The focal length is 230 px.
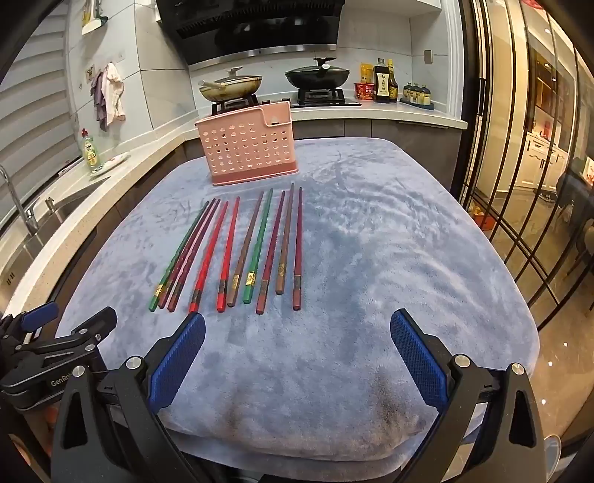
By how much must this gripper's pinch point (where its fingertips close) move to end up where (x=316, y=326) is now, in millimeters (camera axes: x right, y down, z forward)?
(14, 32, 68)

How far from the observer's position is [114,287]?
0.255 m

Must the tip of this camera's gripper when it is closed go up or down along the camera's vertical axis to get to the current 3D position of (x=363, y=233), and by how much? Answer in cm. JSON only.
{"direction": "up", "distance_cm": 5.6}

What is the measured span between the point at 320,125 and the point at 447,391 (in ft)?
3.082

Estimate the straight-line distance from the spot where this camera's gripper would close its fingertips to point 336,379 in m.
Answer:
0.077

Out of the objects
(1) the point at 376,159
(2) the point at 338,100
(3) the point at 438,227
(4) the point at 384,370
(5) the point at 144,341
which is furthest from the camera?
(2) the point at 338,100

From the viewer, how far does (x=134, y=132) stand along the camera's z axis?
0.729 metres

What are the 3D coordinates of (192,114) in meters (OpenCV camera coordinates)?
(-0.638, -0.805, 1.098)

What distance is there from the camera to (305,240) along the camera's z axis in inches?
11.23

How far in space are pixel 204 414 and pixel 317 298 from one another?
151mm

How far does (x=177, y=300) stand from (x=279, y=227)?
163mm

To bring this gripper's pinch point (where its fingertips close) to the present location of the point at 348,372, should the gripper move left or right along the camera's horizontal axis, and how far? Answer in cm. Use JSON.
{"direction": "right", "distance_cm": 3.8}

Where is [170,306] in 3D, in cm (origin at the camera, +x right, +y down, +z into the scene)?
(-14.4, 6.4, 22.4)

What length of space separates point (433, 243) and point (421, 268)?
0.171 ft

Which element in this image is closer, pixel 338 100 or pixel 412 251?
pixel 412 251

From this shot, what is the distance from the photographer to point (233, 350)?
186 mm

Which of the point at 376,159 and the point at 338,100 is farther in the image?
the point at 338,100

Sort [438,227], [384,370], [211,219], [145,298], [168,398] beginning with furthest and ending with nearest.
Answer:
[211,219], [438,227], [145,298], [384,370], [168,398]

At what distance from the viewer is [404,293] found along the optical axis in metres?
0.209

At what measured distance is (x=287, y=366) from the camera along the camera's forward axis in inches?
6.74

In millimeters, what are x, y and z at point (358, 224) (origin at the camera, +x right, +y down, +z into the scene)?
(79, -34, 298)

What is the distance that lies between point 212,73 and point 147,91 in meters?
0.569

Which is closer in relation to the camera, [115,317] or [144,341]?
[115,317]

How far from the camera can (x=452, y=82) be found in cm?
71.6

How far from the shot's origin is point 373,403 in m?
0.139

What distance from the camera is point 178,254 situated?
0.957ft

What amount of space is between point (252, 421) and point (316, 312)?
0.114 meters
